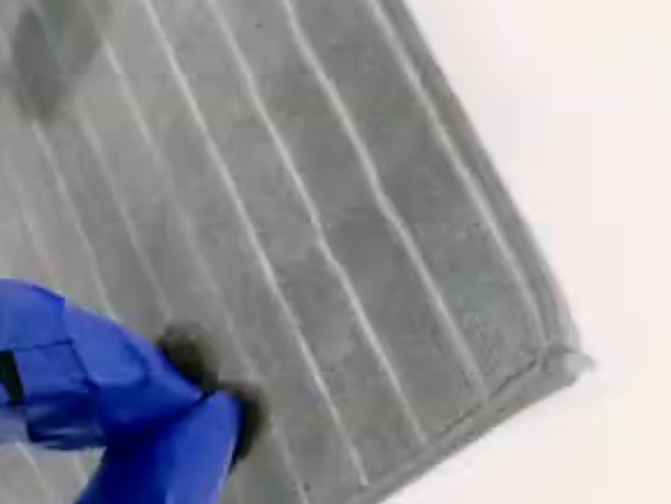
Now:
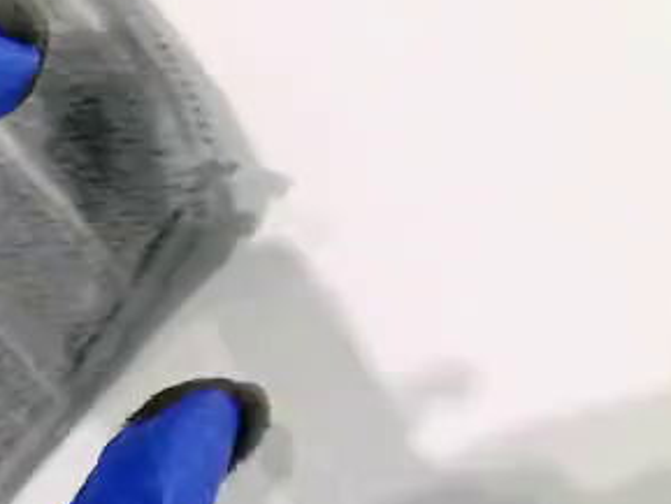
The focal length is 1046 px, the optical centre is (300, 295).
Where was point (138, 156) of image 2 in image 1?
[500, 317]
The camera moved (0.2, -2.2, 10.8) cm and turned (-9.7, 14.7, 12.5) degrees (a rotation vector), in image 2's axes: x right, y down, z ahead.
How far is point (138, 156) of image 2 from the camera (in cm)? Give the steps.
Match in image 1: (500, 317)
Lens distortion: small
With the camera's turn undone = (500, 317) rotated by (9.7, -14.7, -12.5) degrees = (212, 126)
Disparity in x = 212 − 138 = 74 px
Pixels from centre = 212 − 300 = -88 px
Depth = (focal length × move right − pixels from centre × move ahead) / disparity = (1046 × 0.2 − (-88) × 10.8) / 74 = (209.2 − (-950.4)) / 74 = 1159.6 / 74 = 15.7 cm
